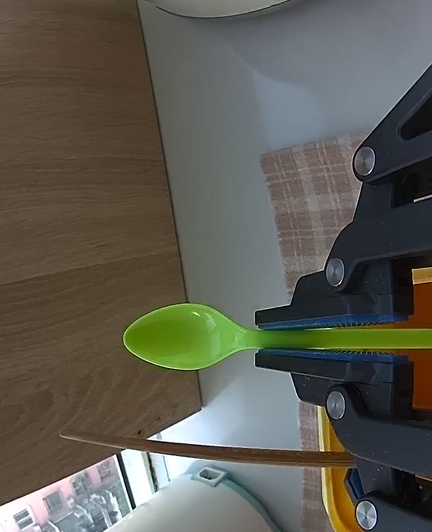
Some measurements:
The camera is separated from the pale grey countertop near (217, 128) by 0.32 m.
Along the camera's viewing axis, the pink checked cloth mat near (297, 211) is 0.28 m out.
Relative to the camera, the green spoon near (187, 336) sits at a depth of 0.13 m.
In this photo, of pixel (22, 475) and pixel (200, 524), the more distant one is pixel (200, 524).
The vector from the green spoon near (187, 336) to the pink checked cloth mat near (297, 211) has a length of 0.19 m.
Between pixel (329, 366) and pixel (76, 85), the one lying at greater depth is pixel (76, 85).
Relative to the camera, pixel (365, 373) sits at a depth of 0.07 m.
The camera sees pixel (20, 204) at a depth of 0.24 m.
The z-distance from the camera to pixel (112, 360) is 0.29 m.
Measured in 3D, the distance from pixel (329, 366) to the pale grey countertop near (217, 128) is 0.28 m.
